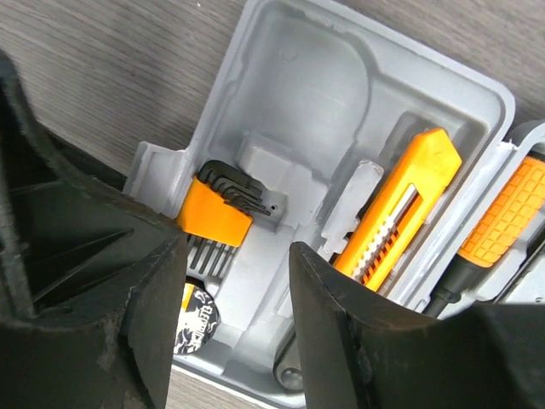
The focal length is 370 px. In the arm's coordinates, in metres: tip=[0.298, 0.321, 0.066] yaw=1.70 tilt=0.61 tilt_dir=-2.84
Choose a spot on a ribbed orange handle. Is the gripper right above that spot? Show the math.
Ribbed orange handle: pixel (516, 204)
Where the gripper would land: (245, 221)
Gap right in the picture ≈ 0.119 m
Gap up in the picture ≈ 0.015 m
Picture right, in the arm's axes = (cos(yaw), sin(yaw)) = (cos(1.70), sin(1.70)) = (-0.129, 0.992)
Picture up, in the arm's axes = (-sin(yaw), cos(yaw)) = (-0.992, -0.129)
Move = gap right × picture right + gap up × picture up = 0.119 × (-0.129, 0.992) + 0.015 × (-0.992, -0.129) = (-0.030, 0.116) m
Target = tip + move = (0.298, 0.321) + (-0.030, 0.116) = (0.268, 0.437) m
Length of the move = √((-0.030)² + 0.116²) = 0.120 m
Lined up (within 0.02 m)? 0.120 ≥ 0.02, so no
